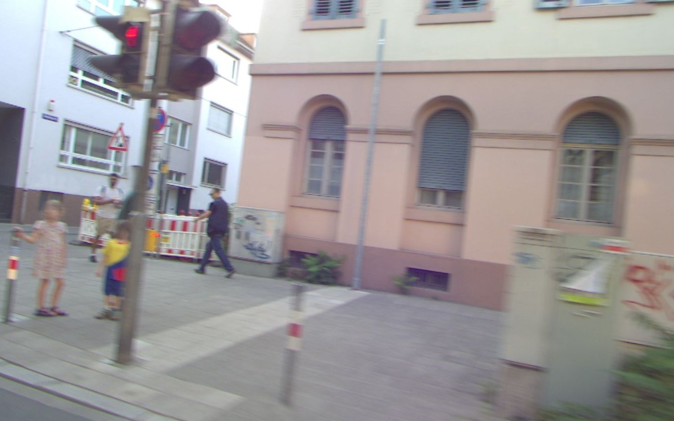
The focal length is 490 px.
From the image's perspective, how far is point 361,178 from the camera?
33.9 ft

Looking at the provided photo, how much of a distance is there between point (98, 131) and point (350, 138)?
14700 millimetres

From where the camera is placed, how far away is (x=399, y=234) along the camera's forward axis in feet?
32.7

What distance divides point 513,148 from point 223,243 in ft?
19.3

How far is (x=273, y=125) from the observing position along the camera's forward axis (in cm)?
1115

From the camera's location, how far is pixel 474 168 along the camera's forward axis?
9477mm

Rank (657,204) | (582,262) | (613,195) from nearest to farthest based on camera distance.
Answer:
(582,262) → (657,204) → (613,195)

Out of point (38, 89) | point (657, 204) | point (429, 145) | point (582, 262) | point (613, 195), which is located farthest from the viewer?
point (38, 89)

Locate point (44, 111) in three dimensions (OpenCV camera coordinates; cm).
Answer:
(-1093, -355, 1854)

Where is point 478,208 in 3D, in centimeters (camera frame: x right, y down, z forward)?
(271, -3, 939)

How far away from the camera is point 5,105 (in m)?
17.2

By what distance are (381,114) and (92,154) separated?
18.5 m

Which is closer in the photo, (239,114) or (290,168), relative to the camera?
(290,168)

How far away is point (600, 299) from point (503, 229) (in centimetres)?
559

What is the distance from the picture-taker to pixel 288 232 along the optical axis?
36.6 ft

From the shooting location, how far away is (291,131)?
432 inches

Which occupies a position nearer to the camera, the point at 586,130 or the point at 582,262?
the point at 582,262

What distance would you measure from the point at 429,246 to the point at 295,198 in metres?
3.23

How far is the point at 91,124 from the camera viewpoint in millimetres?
20421

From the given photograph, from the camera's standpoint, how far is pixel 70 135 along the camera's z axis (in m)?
19.9

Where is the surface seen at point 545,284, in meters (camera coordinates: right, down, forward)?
(1.68, 0.58, 3.93)

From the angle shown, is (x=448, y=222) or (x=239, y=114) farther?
(x=239, y=114)

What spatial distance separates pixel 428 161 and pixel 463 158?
0.71m
